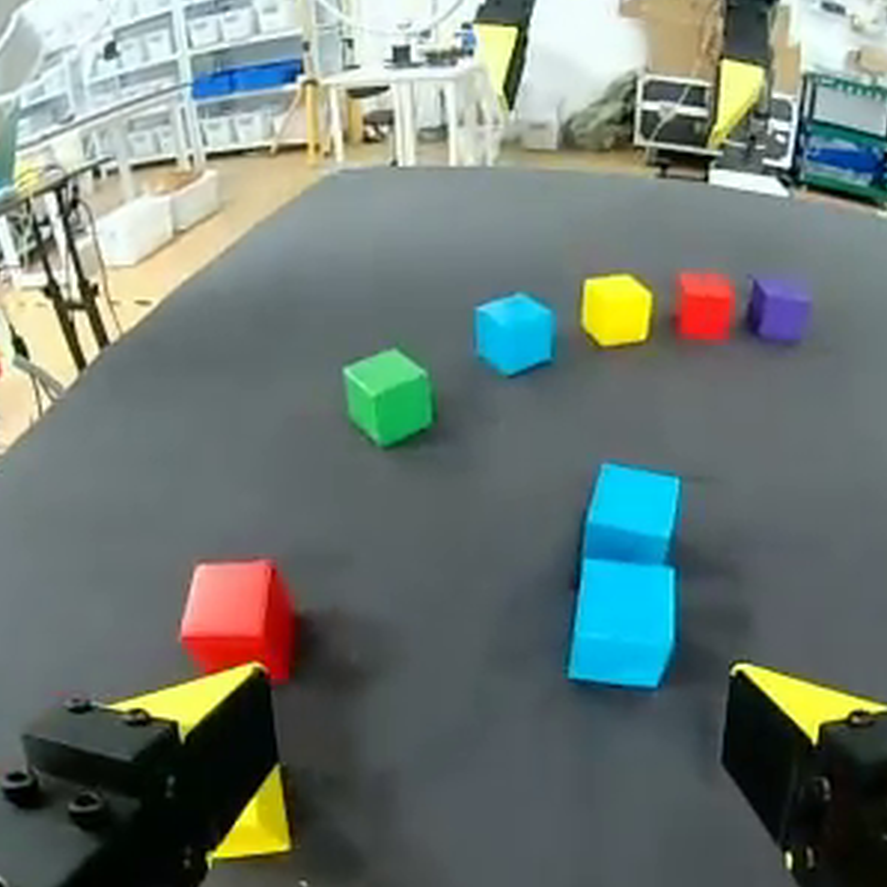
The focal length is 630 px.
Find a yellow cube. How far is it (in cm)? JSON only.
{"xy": [617, 305], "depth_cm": 34.8}
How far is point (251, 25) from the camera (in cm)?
344.1
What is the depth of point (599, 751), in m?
0.178
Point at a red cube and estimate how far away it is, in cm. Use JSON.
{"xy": [242, 623], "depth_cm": 17.5}
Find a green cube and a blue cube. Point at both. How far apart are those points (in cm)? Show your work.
Green cube: pixel (388, 388), depth ≈ 27.4 cm
Blue cube: pixel (626, 602), depth ≈ 18.8 cm
Gap in the image plane ≈ 11.8 cm
Depth gap = 27.4 - 18.8 = 8.6 cm
Distance = √(gap in the image plane² + depth gap²) = √(11.8² + 8.6²) = 14.6 cm
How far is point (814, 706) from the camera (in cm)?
8.4
